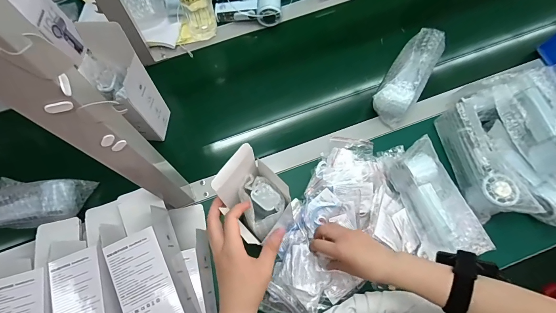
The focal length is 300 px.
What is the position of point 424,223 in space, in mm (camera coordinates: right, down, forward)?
(245, 112, 522)

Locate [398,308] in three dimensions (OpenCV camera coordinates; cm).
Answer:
(18.2, 23.3, 47.0)

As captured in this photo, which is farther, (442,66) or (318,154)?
(442,66)

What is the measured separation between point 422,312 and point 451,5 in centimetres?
156.4

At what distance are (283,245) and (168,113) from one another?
35.5 centimetres

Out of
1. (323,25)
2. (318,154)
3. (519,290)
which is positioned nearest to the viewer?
(519,290)

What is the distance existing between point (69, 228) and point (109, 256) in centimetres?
15.1

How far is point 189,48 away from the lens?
27.02 inches

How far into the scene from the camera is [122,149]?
29.5 cm

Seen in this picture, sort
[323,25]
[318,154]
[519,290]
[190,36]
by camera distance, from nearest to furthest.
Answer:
[519,290]
[318,154]
[190,36]
[323,25]

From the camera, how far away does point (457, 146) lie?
0.578 m

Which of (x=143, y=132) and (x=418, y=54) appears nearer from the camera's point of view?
(x=143, y=132)

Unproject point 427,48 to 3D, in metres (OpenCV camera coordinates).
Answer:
(0.291, -0.212, 0.611)

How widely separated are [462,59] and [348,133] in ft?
0.968

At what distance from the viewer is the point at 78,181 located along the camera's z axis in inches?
21.10

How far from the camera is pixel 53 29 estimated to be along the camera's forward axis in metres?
0.535

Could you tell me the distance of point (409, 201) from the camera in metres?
0.539

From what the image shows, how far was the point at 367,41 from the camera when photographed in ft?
6.732

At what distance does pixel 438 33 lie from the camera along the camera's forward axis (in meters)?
0.616

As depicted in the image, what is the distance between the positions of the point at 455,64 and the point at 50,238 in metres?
0.883

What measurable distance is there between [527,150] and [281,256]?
472mm

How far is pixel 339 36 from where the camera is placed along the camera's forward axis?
213.6 cm

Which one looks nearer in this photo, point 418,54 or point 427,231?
point 427,231
